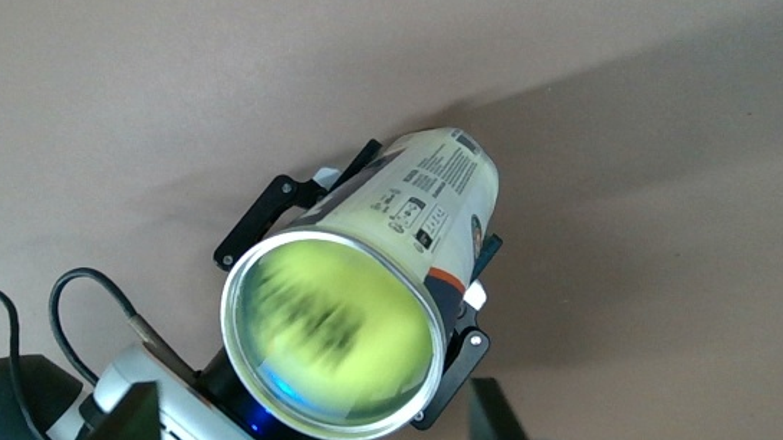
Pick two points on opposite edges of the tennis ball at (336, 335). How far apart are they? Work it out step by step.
True span: about 6.3 cm
Endpoints: (256, 264), (408, 399)
Span in pixels = sqrt((408 - 256)^2 + (399 - 264)^2) = 203 px
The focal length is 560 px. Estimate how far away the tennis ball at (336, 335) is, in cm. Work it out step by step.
Depth = focal length * true span / span in pixels = 560 * 6.3 / 203 = 17.4 cm
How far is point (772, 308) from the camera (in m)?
0.327
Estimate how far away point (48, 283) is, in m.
0.528
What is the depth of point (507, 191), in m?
0.352
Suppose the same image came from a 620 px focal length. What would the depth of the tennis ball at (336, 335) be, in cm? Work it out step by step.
Depth = focal length * true span / span in pixels = 620 * 6.3 / 203 = 19.2 cm
